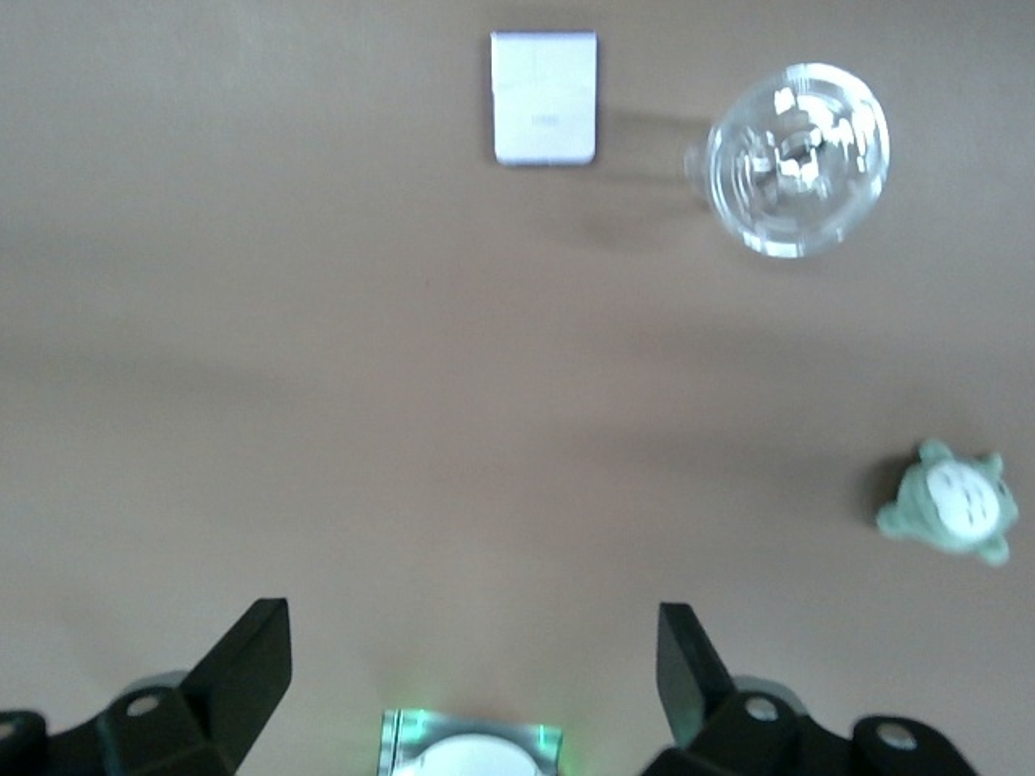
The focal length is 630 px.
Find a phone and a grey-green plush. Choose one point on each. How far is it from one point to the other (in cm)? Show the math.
Phone: at (545, 97), depth ≈ 45.4 cm
Grey-green plush: at (953, 505), depth ≈ 50.5 cm
Difference in the image plane ≈ 45.4 cm
Depth difference = 50.5 - 45.4 = 5.1 cm
Distance = √(difference in the image plane² + depth difference²) = √(45.4² + 5.1²) = 45.7 cm
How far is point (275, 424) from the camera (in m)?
0.56
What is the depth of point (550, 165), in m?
0.48
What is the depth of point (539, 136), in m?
0.46
